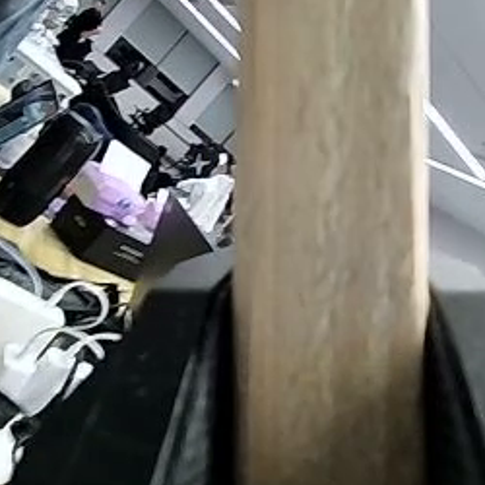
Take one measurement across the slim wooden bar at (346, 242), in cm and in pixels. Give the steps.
Real size ≈ 2.3 cm
Opposite edges: (239, 242), (427, 242)
Apparent size = 427 - 239 = 188 px
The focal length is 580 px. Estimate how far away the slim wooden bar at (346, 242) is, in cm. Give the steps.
Depth = focal length · real size / apparent size = 580 · 2.3 / 188 = 7.1 cm
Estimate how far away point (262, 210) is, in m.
0.069
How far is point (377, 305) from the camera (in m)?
0.068
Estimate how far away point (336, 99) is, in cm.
7.1
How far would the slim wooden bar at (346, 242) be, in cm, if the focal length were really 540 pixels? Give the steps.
Depth = focal length · real size / apparent size = 540 · 2.3 / 188 = 6.6 cm
